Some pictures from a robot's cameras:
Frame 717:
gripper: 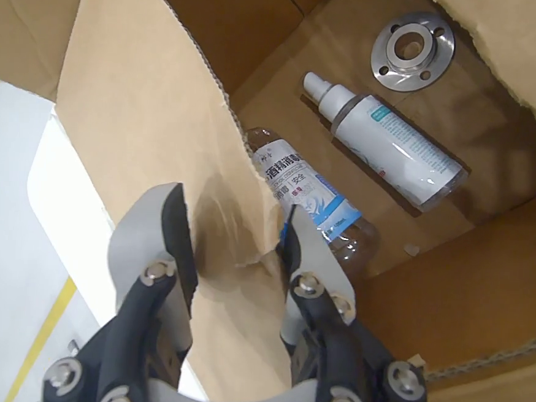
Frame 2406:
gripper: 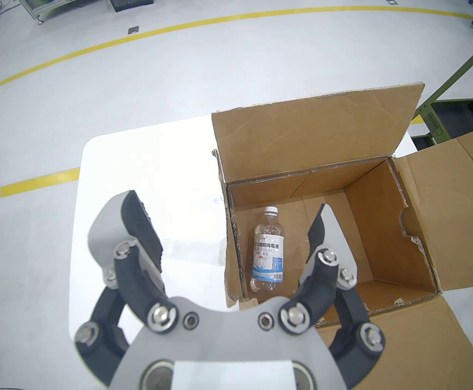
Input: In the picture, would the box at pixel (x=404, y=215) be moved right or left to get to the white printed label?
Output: left
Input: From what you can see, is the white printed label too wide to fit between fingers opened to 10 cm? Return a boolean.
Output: false
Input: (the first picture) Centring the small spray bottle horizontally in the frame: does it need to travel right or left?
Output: left
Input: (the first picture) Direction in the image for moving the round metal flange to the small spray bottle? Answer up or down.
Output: down
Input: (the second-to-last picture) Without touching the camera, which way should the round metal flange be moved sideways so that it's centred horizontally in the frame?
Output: left
